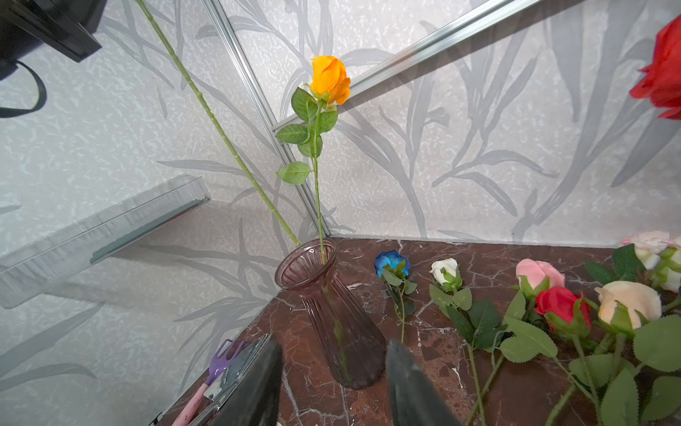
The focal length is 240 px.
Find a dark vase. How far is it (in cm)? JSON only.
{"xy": [351, 338], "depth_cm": 35.8}
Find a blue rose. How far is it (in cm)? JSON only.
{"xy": [388, 258], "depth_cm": 52.5}
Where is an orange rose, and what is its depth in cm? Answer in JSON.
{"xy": [330, 80], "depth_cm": 36.5}
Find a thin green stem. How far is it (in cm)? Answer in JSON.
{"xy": [469, 347], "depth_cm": 34.8}
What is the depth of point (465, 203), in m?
0.54
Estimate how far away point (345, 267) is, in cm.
67.2
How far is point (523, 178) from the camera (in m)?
0.45
